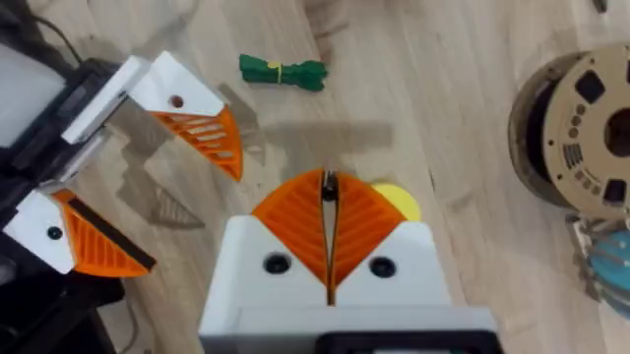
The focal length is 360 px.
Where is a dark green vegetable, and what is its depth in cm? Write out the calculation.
Location: (283, 72)
Opposite edges: (239, 70), (325, 76)
Apparent size = sqrt((325 - 239)^2 + (76 - 70)^2) = 86 px
Real size: about 9.5 cm
Distance = focal length * real size / apparent size = 360 * 9.5 / 86 = 39.8 cm
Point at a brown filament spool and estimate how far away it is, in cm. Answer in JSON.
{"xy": [581, 117], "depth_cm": 40.2}
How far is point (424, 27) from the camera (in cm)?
43.9
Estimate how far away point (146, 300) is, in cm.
44.7
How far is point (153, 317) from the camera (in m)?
0.451
